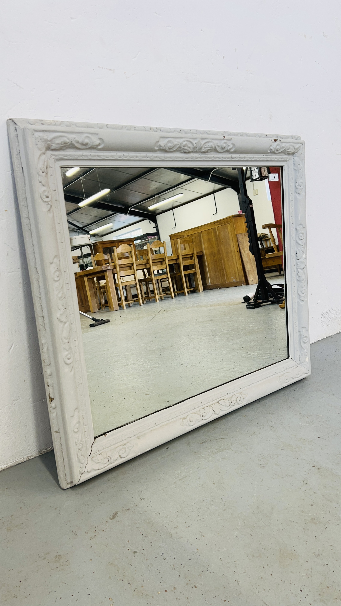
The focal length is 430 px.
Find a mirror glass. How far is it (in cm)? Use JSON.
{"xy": [174, 280], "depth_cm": 122.2}
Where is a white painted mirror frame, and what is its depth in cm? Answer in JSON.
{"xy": [62, 294], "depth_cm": 91.1}
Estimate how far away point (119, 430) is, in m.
0.976
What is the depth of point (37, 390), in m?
1.049
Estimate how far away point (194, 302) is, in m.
1.215
